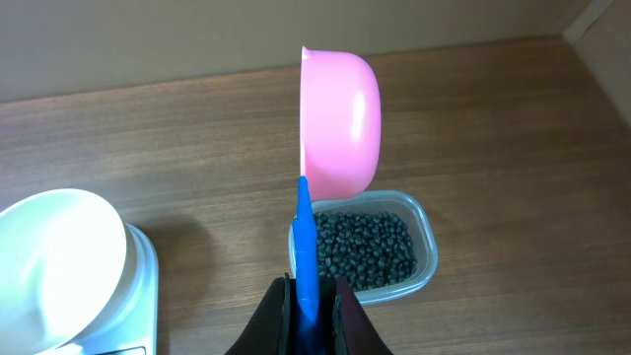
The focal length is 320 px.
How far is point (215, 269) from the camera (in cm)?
41.3
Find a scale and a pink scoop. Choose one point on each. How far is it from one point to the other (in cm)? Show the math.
Scale: pixel (123, 336), depth ~ 35.7 cm
Pink scoop: pixel (340, 106), depth ~ 12.6 cm
Offset in the image plane ~ 30.5 cm
Depth offset = 35.7 - 12.6 = 23.1 cm
Total distance = sqrt(offset in the image plane**2 + depth offset**2) = sqrt(30.5**2 + 23.1**2) = 38.3 cm
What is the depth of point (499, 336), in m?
0.379
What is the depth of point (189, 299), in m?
0.397
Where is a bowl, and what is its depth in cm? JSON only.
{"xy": [373, 201], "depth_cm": 38.5}
